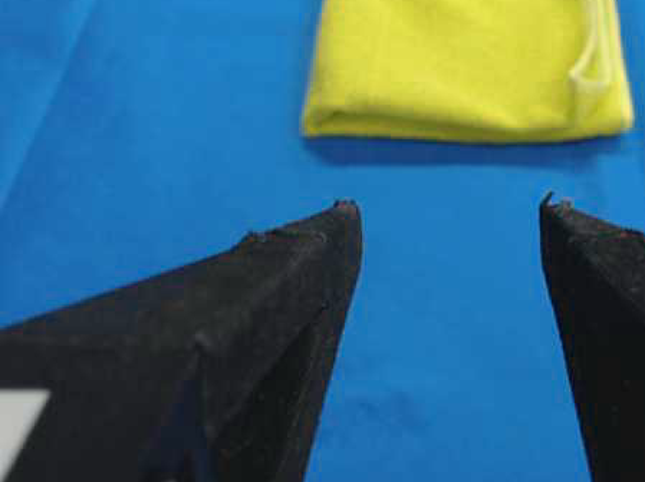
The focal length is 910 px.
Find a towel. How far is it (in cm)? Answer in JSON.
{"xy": [463, 33], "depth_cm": 44.2}
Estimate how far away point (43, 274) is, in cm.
35.4
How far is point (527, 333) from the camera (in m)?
0.344
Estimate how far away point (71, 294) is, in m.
0.347
